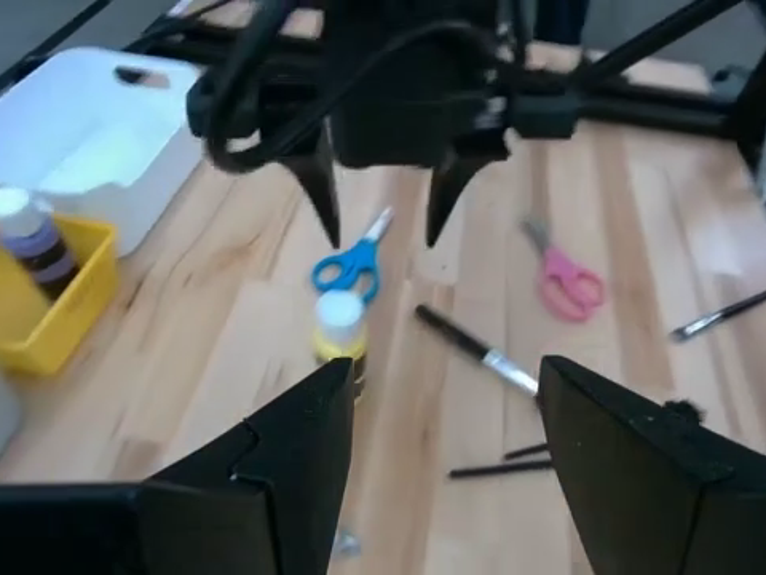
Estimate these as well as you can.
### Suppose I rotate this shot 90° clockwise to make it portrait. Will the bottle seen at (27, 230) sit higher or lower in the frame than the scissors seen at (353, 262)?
higher

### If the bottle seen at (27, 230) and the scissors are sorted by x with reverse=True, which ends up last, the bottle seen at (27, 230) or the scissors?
the bottle

